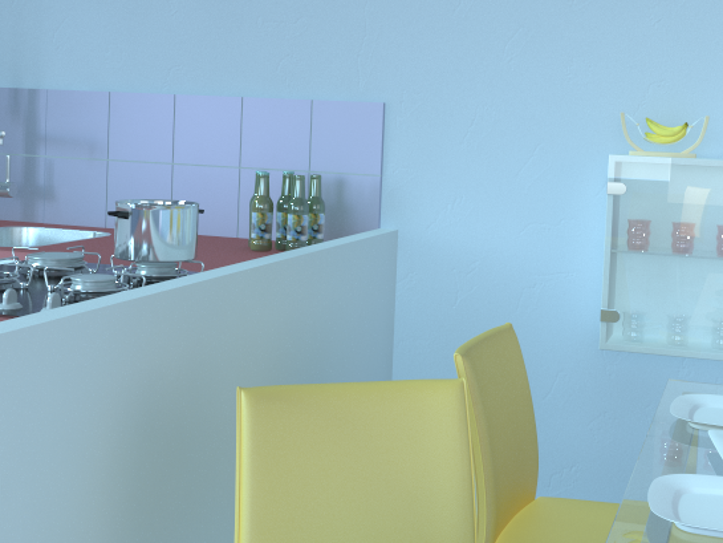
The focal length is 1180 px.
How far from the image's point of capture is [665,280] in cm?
264

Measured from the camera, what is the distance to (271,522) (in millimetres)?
1648

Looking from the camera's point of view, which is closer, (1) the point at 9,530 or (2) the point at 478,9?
(1) the point at 9,530

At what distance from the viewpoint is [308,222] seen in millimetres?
2872

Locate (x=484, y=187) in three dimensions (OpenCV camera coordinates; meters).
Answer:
(0.31, -0.21, 2.92)

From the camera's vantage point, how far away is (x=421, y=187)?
9.75 ft

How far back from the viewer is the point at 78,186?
3.27 metres

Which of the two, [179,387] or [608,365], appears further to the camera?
[608,365]

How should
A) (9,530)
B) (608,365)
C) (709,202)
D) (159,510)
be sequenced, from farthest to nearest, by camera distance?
(608,365) → (709,202) → (159,510) → (9,530)

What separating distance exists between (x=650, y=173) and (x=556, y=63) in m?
0.39

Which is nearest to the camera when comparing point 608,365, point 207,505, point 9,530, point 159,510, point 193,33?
point 9,530

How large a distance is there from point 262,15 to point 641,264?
46.6 inches

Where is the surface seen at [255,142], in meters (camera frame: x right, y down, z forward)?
(-0.28, -0.34, 3.09)

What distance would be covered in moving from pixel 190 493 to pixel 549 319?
119cm

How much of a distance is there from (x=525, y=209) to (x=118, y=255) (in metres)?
1.09

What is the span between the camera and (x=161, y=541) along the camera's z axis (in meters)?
1.92

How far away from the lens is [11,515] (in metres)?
1.53

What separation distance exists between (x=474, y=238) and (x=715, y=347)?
0.66m

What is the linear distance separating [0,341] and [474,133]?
5.46ft

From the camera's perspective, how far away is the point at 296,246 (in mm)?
2815

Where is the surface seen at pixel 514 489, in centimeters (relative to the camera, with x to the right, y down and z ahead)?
(28, 39, 214)

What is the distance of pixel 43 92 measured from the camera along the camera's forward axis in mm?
3284

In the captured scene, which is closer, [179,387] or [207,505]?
[179,387]
